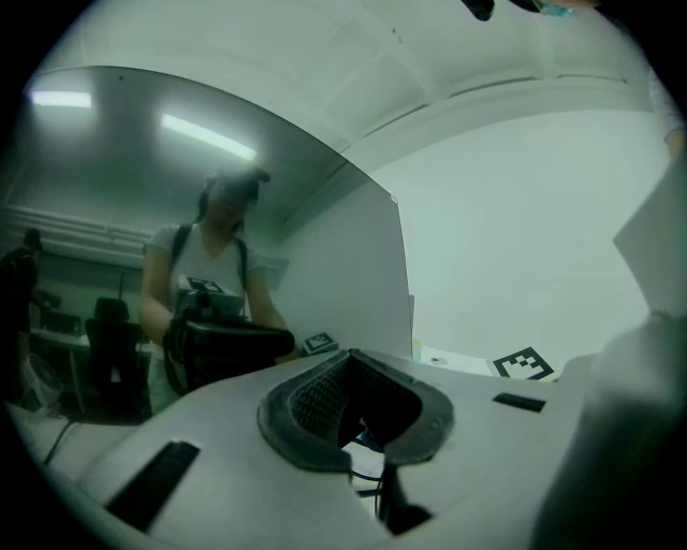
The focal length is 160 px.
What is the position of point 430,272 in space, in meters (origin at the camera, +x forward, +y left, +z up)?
(1.358, -0.756, -0.014)

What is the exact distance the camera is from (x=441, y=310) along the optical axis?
4.102 ft

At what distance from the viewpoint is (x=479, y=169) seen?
1045 mm

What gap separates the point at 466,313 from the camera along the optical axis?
1.098m

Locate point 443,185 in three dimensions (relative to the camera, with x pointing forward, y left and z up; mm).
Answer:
(1300, -923, 814)

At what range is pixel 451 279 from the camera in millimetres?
1220

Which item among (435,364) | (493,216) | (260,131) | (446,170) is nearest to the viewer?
(260,131)

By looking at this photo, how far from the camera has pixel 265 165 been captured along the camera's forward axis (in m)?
0.133

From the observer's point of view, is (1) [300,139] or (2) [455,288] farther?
(2) [455,288]

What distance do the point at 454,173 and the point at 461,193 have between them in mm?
234

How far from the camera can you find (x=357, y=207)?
0.738 feet

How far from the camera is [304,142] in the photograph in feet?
0.530

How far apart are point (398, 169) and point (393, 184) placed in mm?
206

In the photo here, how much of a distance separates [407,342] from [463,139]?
77.84 inches

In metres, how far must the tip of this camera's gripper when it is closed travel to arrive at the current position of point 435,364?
0.577

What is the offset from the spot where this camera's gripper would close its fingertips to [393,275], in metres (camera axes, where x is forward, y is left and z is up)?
(0.149, -0.068, 0.046)

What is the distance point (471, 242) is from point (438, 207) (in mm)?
449

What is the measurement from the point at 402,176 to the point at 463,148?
0.720 m

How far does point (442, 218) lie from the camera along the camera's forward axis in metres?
1.305

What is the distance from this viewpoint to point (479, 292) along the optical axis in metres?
1.042

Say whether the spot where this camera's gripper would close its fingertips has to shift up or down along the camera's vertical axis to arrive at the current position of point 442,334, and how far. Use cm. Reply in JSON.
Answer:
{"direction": "down", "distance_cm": 49.6}

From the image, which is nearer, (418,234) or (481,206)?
(481,206)

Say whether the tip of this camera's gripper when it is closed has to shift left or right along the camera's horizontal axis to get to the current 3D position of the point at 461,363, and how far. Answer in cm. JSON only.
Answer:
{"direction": "right", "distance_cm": 42.0}

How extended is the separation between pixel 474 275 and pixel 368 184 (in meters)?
1.290

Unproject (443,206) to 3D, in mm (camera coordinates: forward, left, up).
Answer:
(1301, -891, 589)

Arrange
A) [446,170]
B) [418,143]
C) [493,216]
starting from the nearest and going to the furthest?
[493,216], [446,170], [418,143]

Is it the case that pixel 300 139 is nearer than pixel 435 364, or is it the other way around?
pixel 300 139
